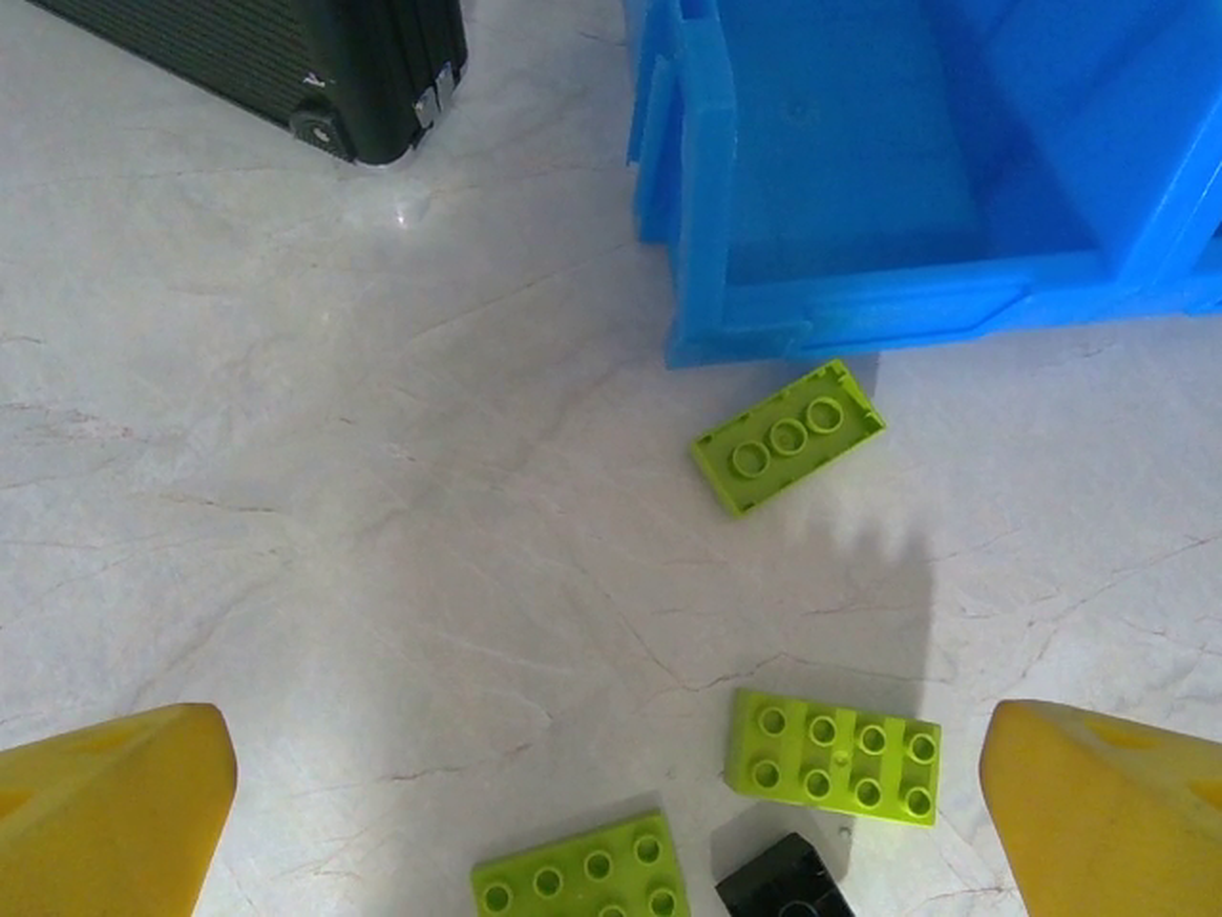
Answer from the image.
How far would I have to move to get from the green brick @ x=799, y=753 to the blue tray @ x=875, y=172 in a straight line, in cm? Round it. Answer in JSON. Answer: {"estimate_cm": 22}
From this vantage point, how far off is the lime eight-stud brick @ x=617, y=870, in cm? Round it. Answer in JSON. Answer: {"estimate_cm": 23}
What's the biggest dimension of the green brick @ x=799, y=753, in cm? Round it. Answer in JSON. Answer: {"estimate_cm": 6}
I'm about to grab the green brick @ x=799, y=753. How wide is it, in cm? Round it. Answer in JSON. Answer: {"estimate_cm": 3}
